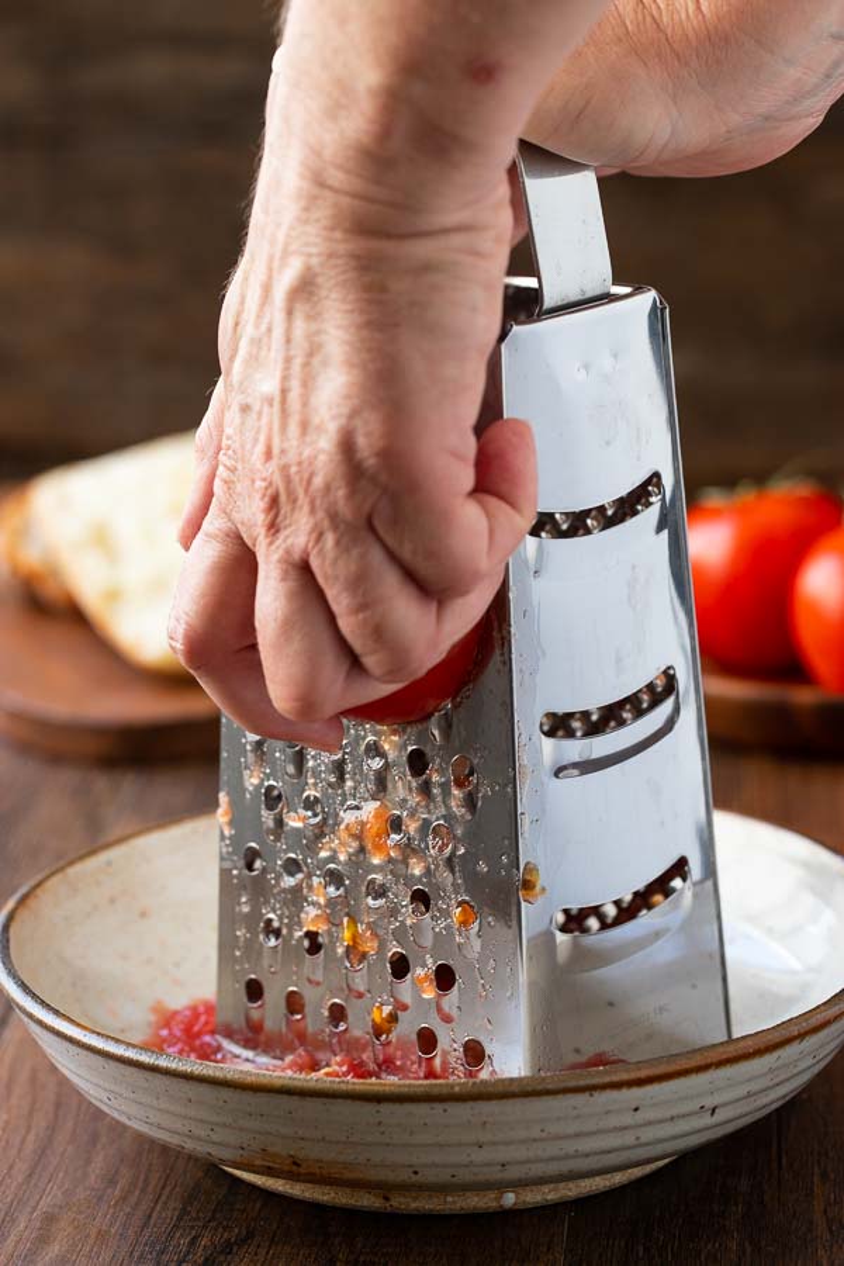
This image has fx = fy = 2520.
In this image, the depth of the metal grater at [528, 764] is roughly 62 centimetres.
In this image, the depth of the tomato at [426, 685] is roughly 62 centimetres.
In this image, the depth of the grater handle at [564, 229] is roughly 62 centimetres.
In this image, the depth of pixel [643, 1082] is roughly 56 centimetres.
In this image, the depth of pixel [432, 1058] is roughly 65 centimetres.
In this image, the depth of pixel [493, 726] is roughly 62 centimetres.
